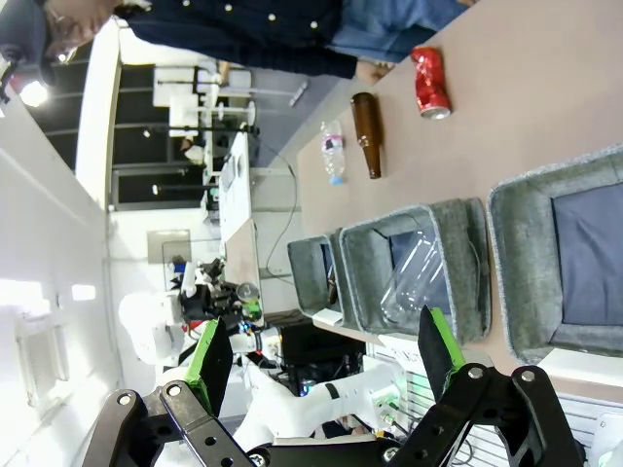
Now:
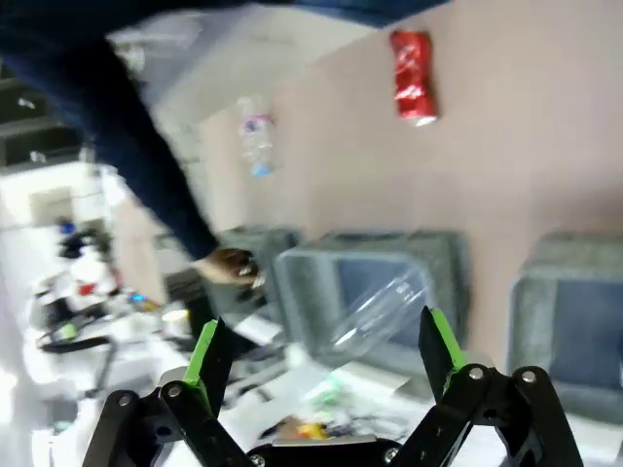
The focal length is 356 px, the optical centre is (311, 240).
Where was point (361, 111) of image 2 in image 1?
[403, 118]
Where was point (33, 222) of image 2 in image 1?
[148, 258]
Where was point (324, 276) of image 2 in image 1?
[379, 259]
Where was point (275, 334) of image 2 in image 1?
[340, 317]
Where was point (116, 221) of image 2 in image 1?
[228, 253]
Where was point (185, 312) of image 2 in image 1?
[278, 338]
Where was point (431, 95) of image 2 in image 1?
[446, 96]
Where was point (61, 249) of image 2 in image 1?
[174, 286]
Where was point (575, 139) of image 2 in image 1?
[544, 95]
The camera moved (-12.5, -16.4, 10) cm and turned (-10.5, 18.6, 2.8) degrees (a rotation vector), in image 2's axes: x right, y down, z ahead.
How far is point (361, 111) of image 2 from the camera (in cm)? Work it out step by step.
In image 1: (403, 118)
Lens distortion: too large to triangulate
Estimated depth: about 53.3 cm
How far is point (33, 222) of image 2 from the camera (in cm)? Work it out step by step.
In image 1: (148, 258)
Lens distortion: too large to triangulate
Estimated depth: about 418.0 cm
